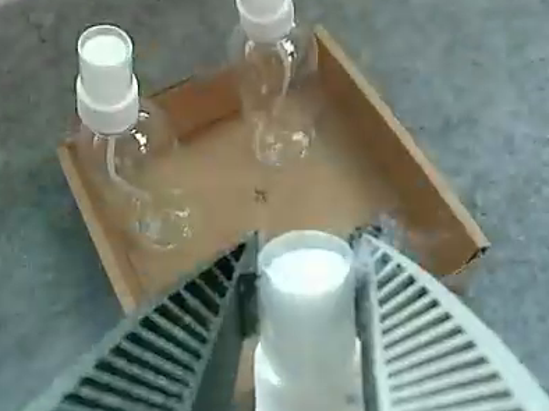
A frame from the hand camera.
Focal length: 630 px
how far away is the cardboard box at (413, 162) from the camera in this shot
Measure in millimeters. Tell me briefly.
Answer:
The cardboard box at (413, 162) is at a depth of 306 mm.
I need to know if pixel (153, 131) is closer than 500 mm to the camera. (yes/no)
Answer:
yes
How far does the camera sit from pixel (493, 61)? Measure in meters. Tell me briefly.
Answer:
In camera coordinates, pixel (493, 61) has a depth of 0.376 m.
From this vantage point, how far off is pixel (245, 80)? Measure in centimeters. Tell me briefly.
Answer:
Pixel (245, 80) sits 29.8 cm from the camera.
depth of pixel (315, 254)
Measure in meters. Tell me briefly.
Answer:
The camera is separated from pixel (315, 254) by 0.126 m.
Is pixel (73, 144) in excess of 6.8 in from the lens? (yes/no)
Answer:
yes
